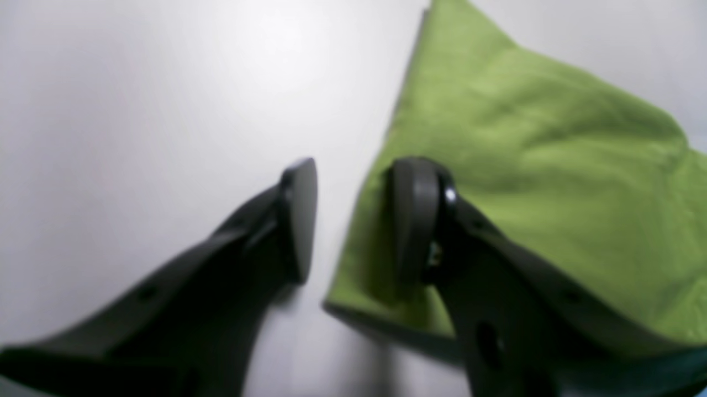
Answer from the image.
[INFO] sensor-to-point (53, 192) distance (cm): 10.2
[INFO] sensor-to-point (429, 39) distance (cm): 15.2
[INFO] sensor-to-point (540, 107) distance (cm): 16.1
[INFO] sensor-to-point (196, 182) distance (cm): 11.6
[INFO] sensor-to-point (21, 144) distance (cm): 10.1
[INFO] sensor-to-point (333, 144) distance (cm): 13.5
